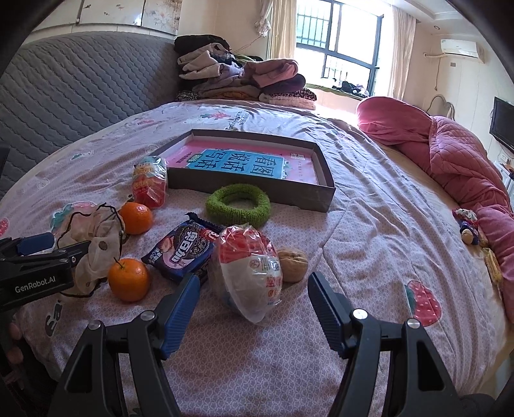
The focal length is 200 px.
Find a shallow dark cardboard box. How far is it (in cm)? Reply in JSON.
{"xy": [289, 191], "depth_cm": 24.9}
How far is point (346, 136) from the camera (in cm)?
60.6
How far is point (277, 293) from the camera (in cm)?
12.8
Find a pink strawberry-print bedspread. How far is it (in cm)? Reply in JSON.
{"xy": [369, 230], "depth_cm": 22.6}
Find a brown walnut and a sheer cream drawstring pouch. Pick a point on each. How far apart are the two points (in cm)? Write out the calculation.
Brown walnut: pixel (292, 264), depth ≈ 15.6 cm
Sheer cream drawstring pouch: pixel (96, 247), depth ≈ 12.7 cm
Offset across the image ≈ 16.5 cm
Depth offset = 15.6 − 12.7 = 2.9 cm
Straight-line distance = √(offset across the image² + depth offset²) = √(16.5² + 2.9²) = 16.8 cm
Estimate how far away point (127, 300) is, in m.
0.13
